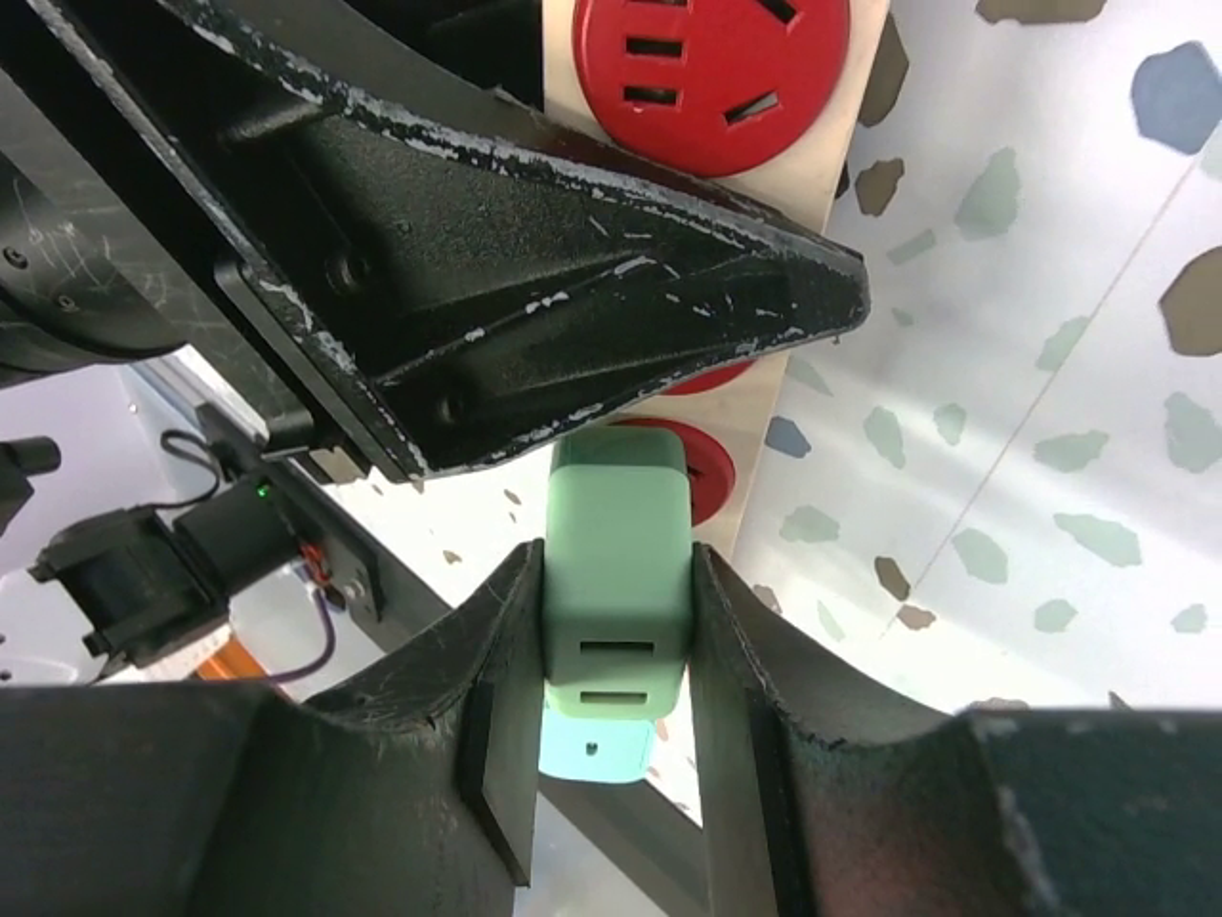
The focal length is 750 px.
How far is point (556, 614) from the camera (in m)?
0.126
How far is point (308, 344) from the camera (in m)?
0.111
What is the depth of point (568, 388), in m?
0.131
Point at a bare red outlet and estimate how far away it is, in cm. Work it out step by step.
Location: (707, 86)
Endpoints: (583, 88), (833, 88)
Span in the image = 833 - 583 = 250 px
True span ≈ 3.4 cm
Depth = focal length * true span / span in the image = 750 * 3.4 / 250 = 10.2 cm
